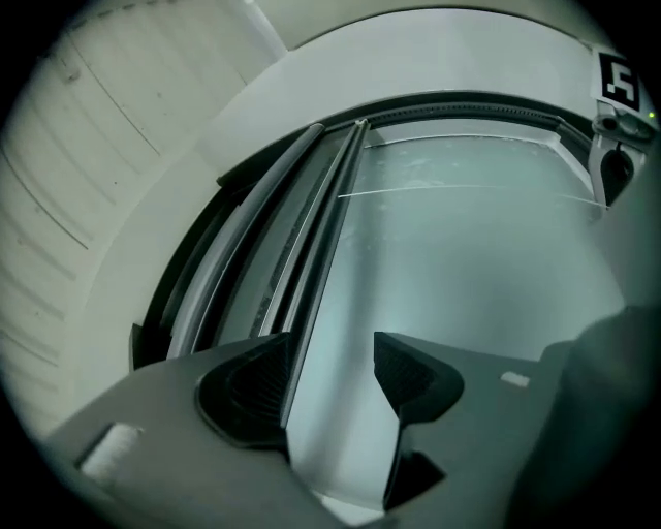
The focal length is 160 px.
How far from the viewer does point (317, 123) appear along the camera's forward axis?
0.509 metres

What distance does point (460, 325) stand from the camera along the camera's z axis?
0.549 feet

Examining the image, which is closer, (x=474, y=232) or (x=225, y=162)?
(x=474, y=232)

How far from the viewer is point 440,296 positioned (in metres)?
0.199

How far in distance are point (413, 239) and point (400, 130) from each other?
18.56 inches

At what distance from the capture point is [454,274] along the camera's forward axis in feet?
0.668

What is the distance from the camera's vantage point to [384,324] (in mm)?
212

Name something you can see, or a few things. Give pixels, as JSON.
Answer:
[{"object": "bar", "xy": [320, 227]}]

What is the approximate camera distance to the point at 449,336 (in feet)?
0.548

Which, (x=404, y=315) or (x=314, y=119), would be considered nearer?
(x=404, y=315)

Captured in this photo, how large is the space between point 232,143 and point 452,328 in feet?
3.624

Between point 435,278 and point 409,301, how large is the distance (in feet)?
0.179

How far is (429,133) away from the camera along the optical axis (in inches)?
16.37

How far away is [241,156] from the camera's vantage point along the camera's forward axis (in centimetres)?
69.8

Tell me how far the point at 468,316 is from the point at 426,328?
63 millimetres

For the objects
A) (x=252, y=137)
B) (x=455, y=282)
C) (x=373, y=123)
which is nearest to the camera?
(x=455, y=282)

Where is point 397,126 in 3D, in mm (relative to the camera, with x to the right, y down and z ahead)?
(228, -477, 431)

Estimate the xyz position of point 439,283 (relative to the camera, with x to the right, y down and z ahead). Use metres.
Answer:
(0.161, 0.035, 0.208)
